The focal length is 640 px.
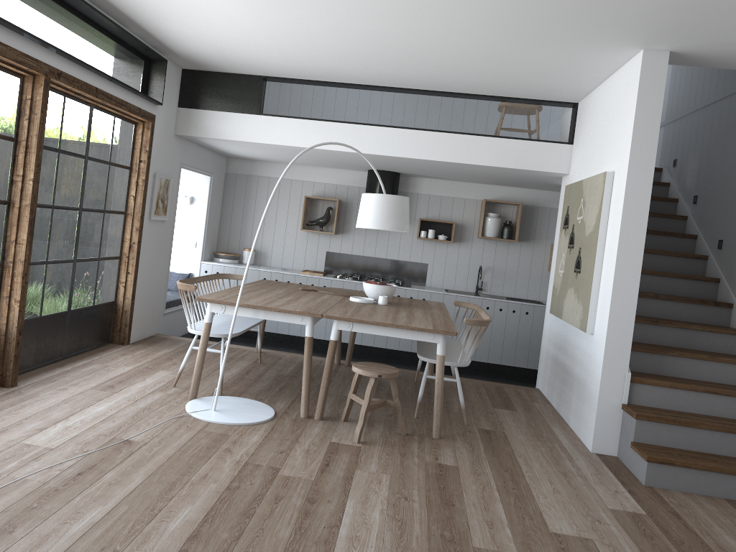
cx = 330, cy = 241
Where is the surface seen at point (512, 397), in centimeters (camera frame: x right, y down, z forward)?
(168, 144, 586)

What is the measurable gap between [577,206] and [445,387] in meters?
2.02

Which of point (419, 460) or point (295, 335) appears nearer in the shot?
point (419, 460)

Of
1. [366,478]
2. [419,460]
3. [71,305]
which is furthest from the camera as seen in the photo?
[71,305]

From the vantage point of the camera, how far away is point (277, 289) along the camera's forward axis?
5773mm

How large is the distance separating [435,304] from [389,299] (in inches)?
17.7

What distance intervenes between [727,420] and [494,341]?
3.36 meters

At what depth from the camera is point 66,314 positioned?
5.29 metres

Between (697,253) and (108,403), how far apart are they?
17.2ft

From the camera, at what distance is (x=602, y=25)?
13.3 ft

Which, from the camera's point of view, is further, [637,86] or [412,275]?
[412,275]

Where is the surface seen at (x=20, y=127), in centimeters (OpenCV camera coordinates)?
(-214, -79, 436)

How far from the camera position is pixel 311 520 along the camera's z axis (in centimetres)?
294

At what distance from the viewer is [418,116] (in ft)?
21.2

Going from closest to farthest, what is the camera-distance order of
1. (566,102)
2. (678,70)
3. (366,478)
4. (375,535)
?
(375,535) < (366,478) < (566,102) < (678,70)

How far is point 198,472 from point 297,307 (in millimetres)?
1588

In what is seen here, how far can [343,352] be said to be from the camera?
7803 mm

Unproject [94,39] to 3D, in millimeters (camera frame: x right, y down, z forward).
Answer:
(-1931, -1643, 5165)

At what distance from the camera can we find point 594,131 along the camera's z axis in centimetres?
546

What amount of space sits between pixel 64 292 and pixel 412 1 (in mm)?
3534

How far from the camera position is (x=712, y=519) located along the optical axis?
11.5ft

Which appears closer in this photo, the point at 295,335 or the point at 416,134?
the point at 416,134

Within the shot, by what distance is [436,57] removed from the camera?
5.19 m
